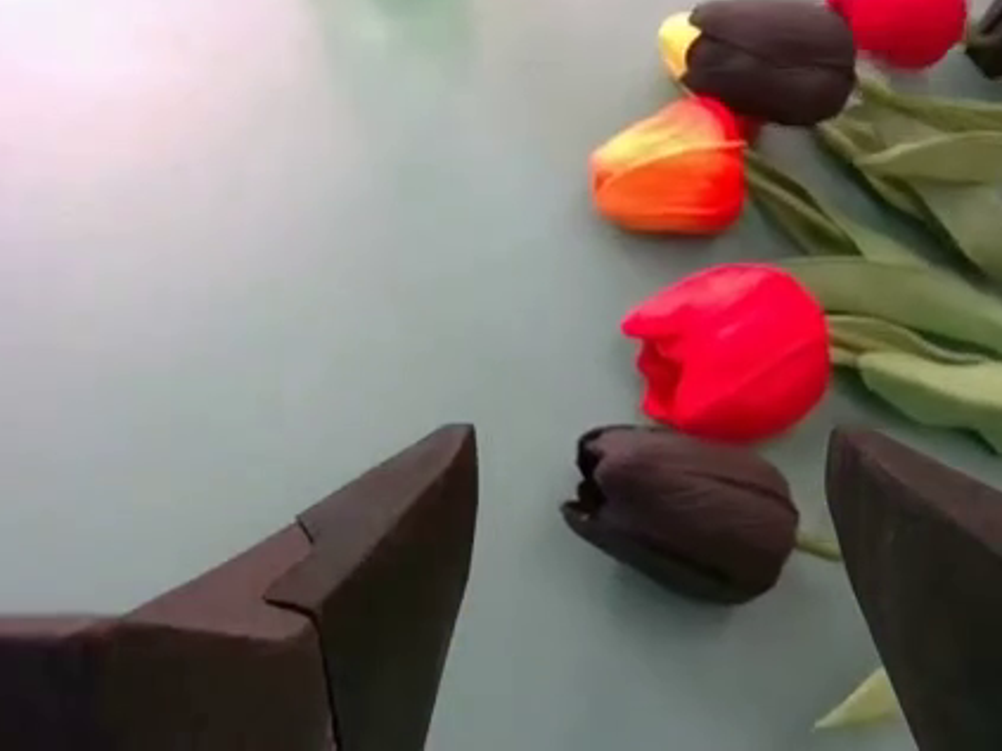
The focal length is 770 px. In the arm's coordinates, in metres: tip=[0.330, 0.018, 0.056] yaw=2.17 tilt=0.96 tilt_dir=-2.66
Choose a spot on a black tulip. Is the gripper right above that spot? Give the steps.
Black tulip: pixel (685, 510)
Going straight down, the gripper lands at: (591, 593)
Error right in the picture ≈ 0.013 m
Error up in the picture ≈ 0.009 m
Picture right, in the arm's axes = (cos(yaw), sin(yaw)) = (cos(2.17), sin(2.17)) = (-0.564, 0.826)
Picture up, in the arm's axes = (-sin(yaw), cos(yaw)) = (-0.826, -0.564)
Move = error right × picture right + error up × picture up = 0.013 × (-0.564, 0.826) + 0.009 × (-0.826, -0.564) = (-0.015, 0.006) m
Goal = tip + move = (0.330, 0.018) + (-0.015, 0.006) = (0.315, 0.024) m
Length of the move = √((-0.015)² + 0.006²) = 0.016 m
Lined up (within 0.02 m)? 0.016 < 0.02, so yes
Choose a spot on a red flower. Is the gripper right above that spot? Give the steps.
Red flower: pixel (733, 363)
Going straight down, the gripper lands at: (591, 593)
Error right in the picture ≈ 0.030 m
Error up in the picture ≈ 0.049 m
Picture right, in the arm's axes = (cos(yaw), sin(yaw)) = (cos(2.17), sin(2.17)) = (-0.564, 0.826)
Picture up, in the arm's axes = (-sin(yaw), cos(yaw)) = (-0.826, -0.564)
Move = error right × picture right + error up × picture up = 0.030 × (-0.564, 0.826) + 0.049 × (-0.826, -0.564) = (-0.057, -0.003) m
Goal = tip + move = (0.330, 0.018) + (-0.057, -0.003) = (0.273, 0.015) m
Length of the move = √((-0.057)² + (-0.003)²) = 0.057 m
Lined up (within 0.02 m)? 0.057 ≥ 0.02, so no
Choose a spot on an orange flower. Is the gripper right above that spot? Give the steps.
Orange flower: pixel (669, 167)
Going straight down, the gripper lands at: (591, 593)
Error right in the picture ≈ 0.016 m
Error up in the picture ≈ 0.103 m
Picture right, in the arm's axes = (cos(yaw), sin(yaw)) = (cos(2.17), sin(2.17)) = (-0.564, 0.826)
Picture up, in the arm's axes = (-sin(yaw), cos(yaw)) = (-0.826, -0.564)
Move = error right × picture right + error up × picture up = 0.016 × (-0.564, 0.826) + 0.103 × (-0.826, -0.564) = (-0.094, -0.045) m
Goal = tip + move = (0.330, 0.018) + (-0.094, -0.045) = (0.236, -0.027) m
Length of the move = √((-0.094)² + (-0.045)²) = 0.104 m
Lined up (within 0.02 m)? 0.104 ≥ 0.02, so no
